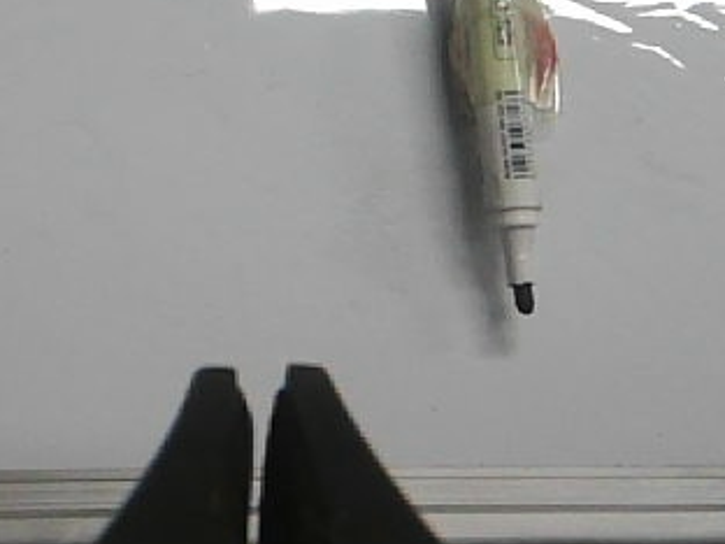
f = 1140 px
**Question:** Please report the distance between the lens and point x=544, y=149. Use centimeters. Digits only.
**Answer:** 32.5

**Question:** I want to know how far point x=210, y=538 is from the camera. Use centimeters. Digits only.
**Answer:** 8.4

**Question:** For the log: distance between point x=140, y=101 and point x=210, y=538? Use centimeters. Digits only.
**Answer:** 24.1

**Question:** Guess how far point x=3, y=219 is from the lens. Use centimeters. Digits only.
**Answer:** 29.7

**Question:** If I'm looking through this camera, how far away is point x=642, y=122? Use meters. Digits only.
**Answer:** 0.331

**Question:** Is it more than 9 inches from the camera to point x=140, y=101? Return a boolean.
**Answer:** true

